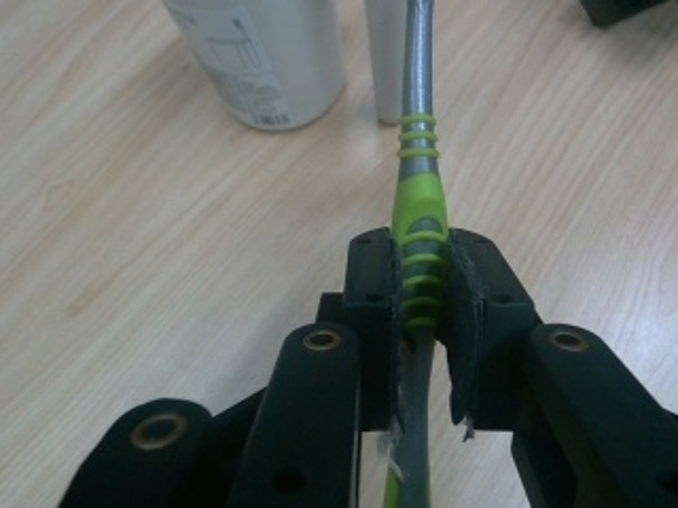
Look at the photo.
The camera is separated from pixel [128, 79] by 27.9 centimeters.
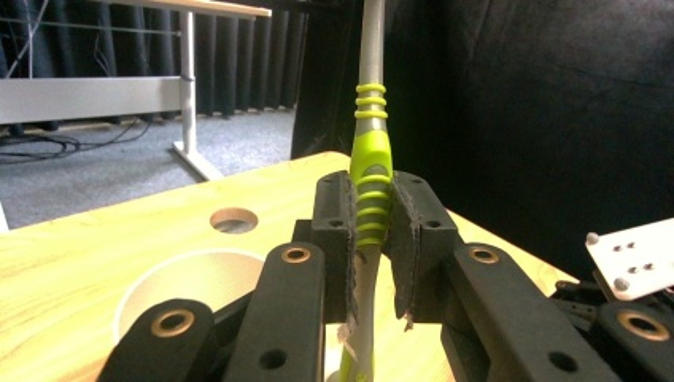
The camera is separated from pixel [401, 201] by 8.9 centimeters.
